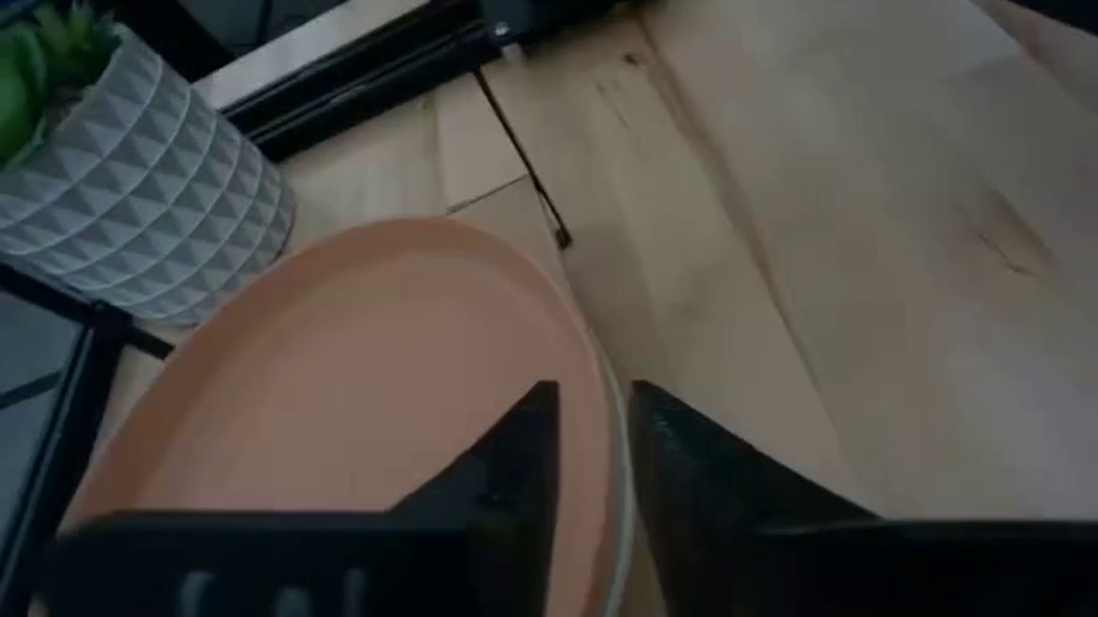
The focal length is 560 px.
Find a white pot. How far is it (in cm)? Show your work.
Position in the image: (146, 204)
Endpoints: (75, 287), (222, 117)
Span in the image = √((222 - 75)² + (287 - 117)²) = 225 px
Real span ≈ 13.3 cm
Distance from the camera = focal length · real span / span in the image = 560 · 13.3 / 225 = 33.1 cm
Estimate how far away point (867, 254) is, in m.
0.225
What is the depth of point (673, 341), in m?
0.236
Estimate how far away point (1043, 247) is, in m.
0.203
